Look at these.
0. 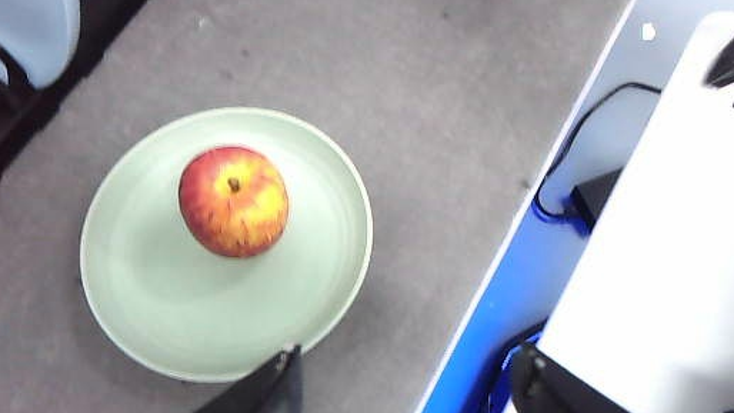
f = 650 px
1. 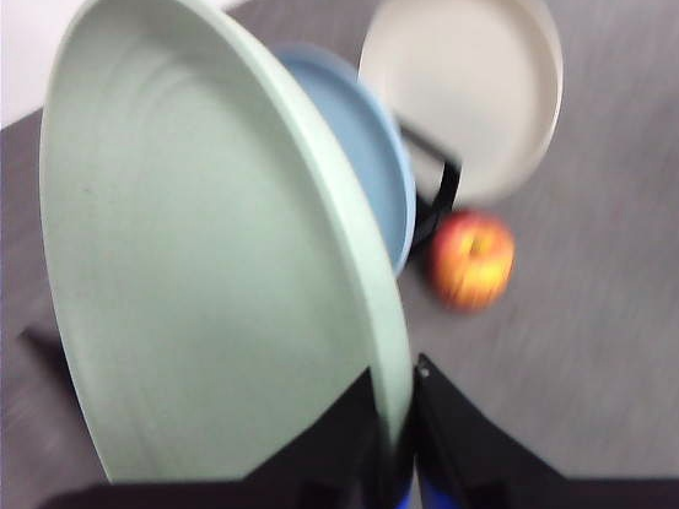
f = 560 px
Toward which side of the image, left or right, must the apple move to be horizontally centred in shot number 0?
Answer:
right
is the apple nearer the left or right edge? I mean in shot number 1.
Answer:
right
